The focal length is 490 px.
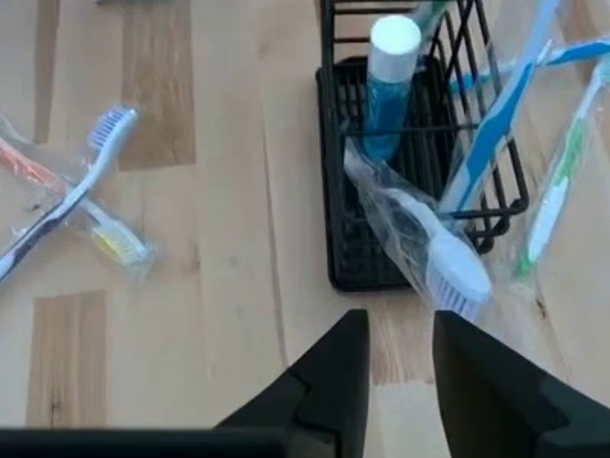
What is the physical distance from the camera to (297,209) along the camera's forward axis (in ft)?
0.98

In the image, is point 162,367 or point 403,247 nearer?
point 403,247

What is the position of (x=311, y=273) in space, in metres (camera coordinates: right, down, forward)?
(0.004, 0.025, 0.282)

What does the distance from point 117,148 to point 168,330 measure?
121 millimetres

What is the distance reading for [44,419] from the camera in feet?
0.85

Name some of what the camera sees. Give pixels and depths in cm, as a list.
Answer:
- white cap [394,37]: 21.8 cm

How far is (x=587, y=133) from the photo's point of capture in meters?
0.31

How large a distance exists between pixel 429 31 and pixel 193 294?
19.3cm

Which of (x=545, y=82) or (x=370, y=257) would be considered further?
(x=545, y=82)

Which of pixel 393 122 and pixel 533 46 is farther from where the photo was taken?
pixel 393 122

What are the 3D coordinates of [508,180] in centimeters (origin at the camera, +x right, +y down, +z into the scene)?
(12.8, -3.1, 29.9)

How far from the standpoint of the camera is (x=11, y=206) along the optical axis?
12.06 inches

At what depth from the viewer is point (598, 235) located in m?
0.28

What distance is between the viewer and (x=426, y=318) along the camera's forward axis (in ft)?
0.88

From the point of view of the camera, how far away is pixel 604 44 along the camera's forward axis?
31.4 cm

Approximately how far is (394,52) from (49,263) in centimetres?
22.0

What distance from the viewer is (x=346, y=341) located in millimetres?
86

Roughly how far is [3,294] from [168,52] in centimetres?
18.2
